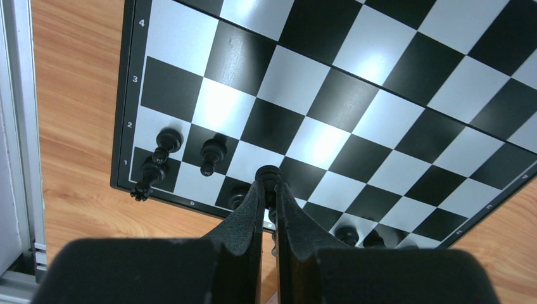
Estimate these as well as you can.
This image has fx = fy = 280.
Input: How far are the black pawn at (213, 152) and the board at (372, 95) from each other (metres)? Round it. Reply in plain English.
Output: Straight-line distance, the black pawn at (213, 152) to the board at (372, 95): 0.10 metres.
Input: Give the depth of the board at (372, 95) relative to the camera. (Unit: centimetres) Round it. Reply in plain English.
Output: The camera sees the board at (372, 95) at a depth of 16 centimetres.
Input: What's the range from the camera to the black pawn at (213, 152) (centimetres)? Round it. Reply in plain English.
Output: The black pawn at (213, 152) has a depth from the camera of 17 centimetres.
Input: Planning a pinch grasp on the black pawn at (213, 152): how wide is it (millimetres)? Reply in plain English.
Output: The black pawn at (213, 152) is approximately 14 millimetres in width.
